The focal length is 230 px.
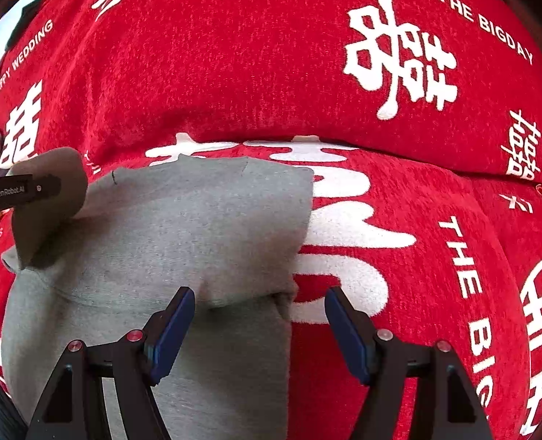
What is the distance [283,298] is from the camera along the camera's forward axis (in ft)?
0.44

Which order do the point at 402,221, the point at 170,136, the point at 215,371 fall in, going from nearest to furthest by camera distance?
the point at 215,371
the point at 402,221
the point at 170,136

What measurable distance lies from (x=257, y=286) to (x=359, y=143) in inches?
10.14

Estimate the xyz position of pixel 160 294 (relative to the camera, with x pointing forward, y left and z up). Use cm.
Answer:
(14.1, 7.9, -5.3)

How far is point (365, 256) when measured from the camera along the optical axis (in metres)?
0.17

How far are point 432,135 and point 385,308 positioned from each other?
264mm

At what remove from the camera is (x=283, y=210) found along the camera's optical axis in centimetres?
19.0

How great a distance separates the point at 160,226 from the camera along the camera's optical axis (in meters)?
0.19

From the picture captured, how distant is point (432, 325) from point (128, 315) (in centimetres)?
23.6

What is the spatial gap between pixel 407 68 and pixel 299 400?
36.4 cm

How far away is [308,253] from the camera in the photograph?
178mm

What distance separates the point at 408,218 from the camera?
0.20 m

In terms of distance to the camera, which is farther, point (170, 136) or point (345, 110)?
point (170, 136)

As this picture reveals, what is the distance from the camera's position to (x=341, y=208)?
21.5 cm

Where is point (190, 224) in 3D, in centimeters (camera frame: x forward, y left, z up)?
(18.8, 7.0, -0.4)

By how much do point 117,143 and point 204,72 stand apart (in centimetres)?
21.7

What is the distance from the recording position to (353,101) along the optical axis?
0.786 feet

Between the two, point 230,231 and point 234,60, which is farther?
point 234,60

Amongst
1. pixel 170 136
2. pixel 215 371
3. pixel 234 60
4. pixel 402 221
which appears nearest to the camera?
pixel 215 371

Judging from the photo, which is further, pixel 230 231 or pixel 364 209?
pixel 364 209

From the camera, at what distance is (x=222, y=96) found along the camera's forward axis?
248mm

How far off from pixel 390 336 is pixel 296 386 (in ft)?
0.25

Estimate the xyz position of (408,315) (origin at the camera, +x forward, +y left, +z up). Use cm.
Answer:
(13.3, -10.4, -6.9)
